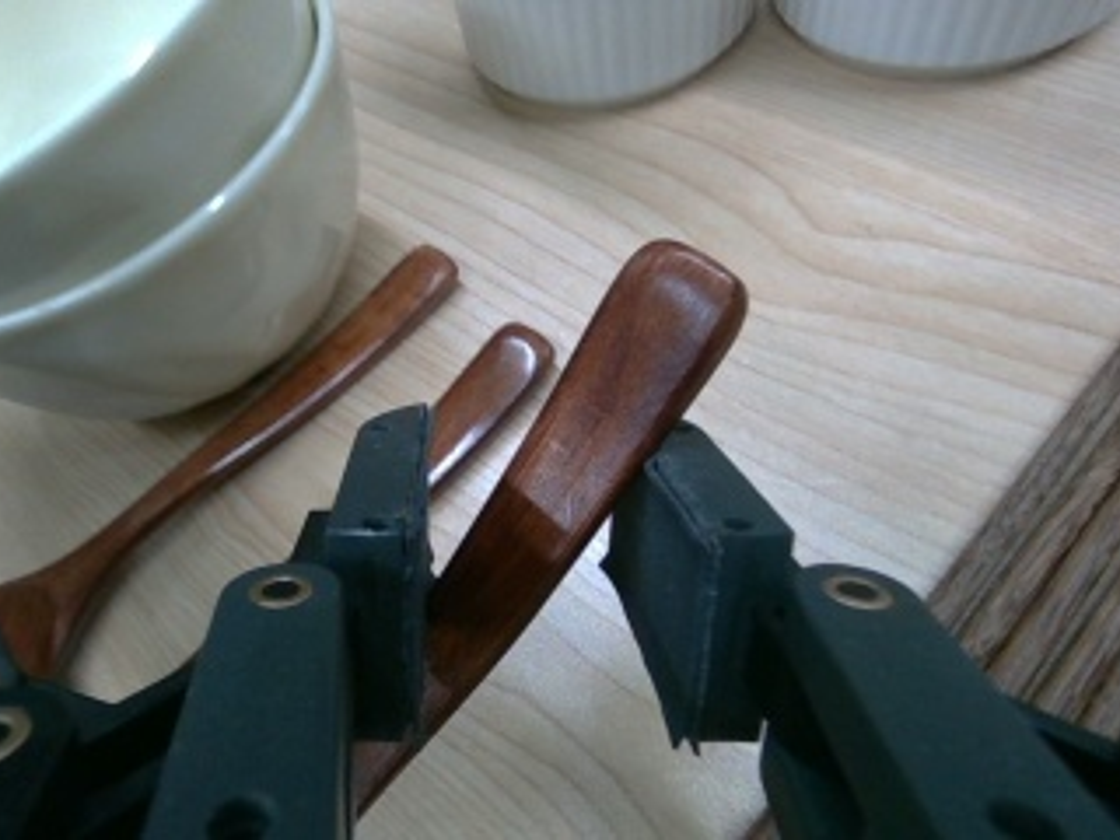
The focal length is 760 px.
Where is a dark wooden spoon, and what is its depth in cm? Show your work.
Position in the image: (666, 323)
Endpoints: (513, 459), (603, 519)
Span in pixels = √((603 - 513)² + (519 - 459)²) = 108 px
Actual span ≈ 1.2 cm
Distance from the camera = focal length × actual span / span in pixels = 760 × 1.2 / 108 = 8.4 cm
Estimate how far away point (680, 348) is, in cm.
8.1
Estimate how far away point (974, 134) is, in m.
0.18
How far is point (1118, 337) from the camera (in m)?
0.14
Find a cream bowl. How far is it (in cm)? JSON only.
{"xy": [897, 36], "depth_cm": 17.9}
